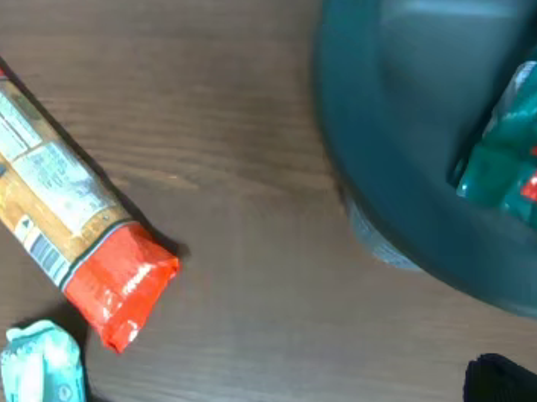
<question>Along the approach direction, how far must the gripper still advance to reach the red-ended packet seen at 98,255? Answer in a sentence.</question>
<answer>For the fingertips to be even with the red-ended packet seen at 98,255, the arm must advance 24.6 cm.</answer>
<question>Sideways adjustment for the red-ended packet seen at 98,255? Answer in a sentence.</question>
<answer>Seen from the wrist camera, the red-ended packet seen at 98,255 is offset from the fingertips by 9.7 cm left.</answer>
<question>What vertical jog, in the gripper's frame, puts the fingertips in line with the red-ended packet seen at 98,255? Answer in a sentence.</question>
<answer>The up/down offset of the red-ended packet seen at 98,255 from the tool axis, in gripper coordinates, is 12.8 cm down.</answer>
